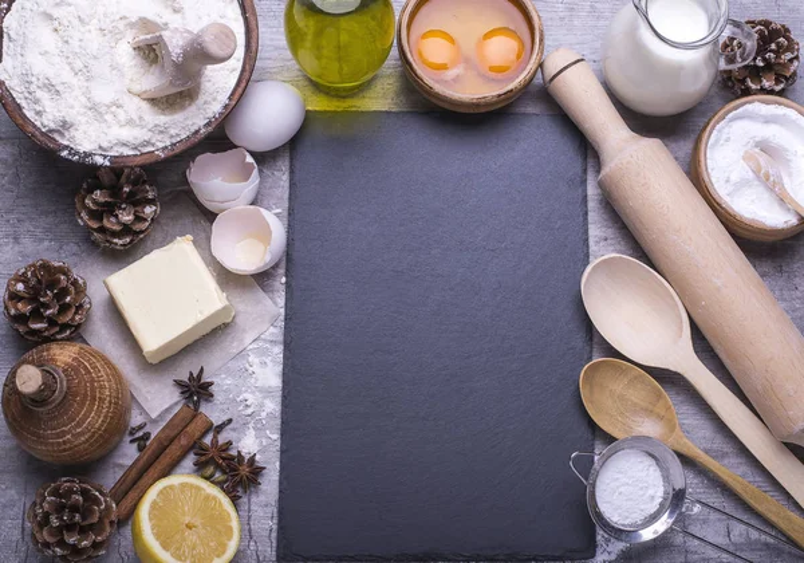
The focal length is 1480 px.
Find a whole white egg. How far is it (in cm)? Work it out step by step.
Location: (265, 117)
Endpoints: (231, 140), (299, 93)
Size in pixels = √((299 - 231)² + (140 - 93)²) = 83 px
Actual size ≈ 5.7 cm
Depth = focal length × actual size / size in pixels = 1480 × 5.7 / 83 = 101.6 cm
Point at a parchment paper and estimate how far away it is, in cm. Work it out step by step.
Location: (203, 349)
Endpoints: (144, 408), (203, 215)
Size in pixels = √((203 - 144)² + (408 - 215)²) = 202 px
Actual size ≈ 14.1 cm
Depth = focal length × actual size / size in pixels = 1480 × 14.1 / 202 = 103.3 cm
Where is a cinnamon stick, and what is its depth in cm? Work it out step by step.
Location: (165, 464)
Endpoints: (118, 518), (207, 417)
Size in pixels = √((207 - 118)² + (518 - 417)²) = 135 px
Actual size ≈ 9.2 cm
Depth = focal length × actual size / size in pixels = 1480 × 9.2 / 135 = 100.9 cm
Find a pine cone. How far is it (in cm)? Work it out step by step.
Location: (117, 207)
Endpoints: (87, 227), (152, 184)
Size in pixels = √((152 - 87)² + (227 - 184)²) = 78 px
Actual size ≈ 5.3 cm
Depth = focal length × actual size / size in pixels = 1480 × 5.3 / 78 = 100.6 cm
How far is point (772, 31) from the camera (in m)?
1.055
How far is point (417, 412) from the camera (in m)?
1.037
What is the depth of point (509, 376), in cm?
104.1
